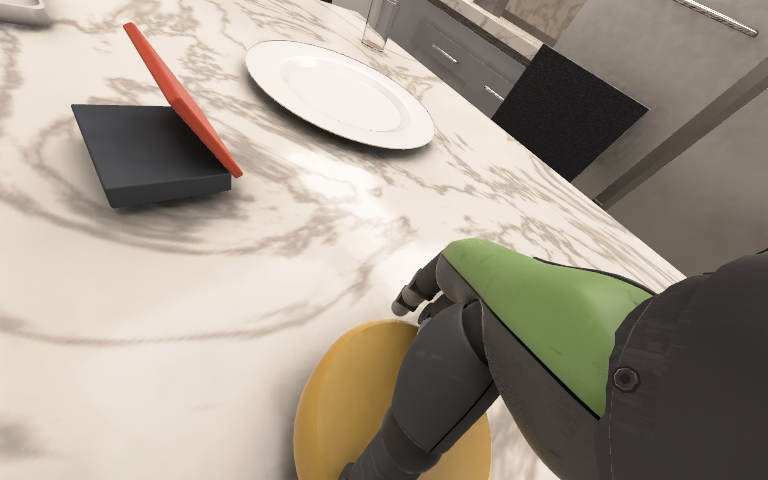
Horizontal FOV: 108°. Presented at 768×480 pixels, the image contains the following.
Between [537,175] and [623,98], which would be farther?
[623,98]

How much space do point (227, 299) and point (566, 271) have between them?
0.205m

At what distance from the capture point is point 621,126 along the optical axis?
1058 millimetres

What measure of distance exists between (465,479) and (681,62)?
1936 millimetres

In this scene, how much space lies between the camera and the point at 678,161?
4.383 feet

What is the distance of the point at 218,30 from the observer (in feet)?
1.521

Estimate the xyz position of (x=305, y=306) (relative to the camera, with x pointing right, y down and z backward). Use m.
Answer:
(-0.061, 0.052, -0.217)

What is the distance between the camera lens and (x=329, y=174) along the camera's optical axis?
33.3 centimetres

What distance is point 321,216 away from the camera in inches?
11.20

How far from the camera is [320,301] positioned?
0.737 ft

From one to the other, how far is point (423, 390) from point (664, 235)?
1.980m

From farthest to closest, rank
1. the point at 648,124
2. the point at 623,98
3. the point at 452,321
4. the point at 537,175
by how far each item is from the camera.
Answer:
the point at 648,124
the point at 623,98
the point at 537,175
the point at 452,321

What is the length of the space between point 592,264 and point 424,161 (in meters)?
0.314

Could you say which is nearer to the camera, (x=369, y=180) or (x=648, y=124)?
(x=369, y=180)

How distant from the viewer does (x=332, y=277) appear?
9.58 inches

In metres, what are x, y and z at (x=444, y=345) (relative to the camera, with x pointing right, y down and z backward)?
(0.018, 0.032, -0.084)

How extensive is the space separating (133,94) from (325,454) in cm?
38.2

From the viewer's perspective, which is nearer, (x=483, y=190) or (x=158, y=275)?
(x=158, y=275)

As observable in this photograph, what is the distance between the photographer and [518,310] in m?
0.068

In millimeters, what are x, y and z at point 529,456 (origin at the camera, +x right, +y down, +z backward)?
(109, 163, -210)

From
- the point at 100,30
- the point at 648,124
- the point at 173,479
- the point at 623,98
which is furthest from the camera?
the point at 648,124

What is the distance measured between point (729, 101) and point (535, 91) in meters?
2.225

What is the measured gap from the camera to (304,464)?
0.122m
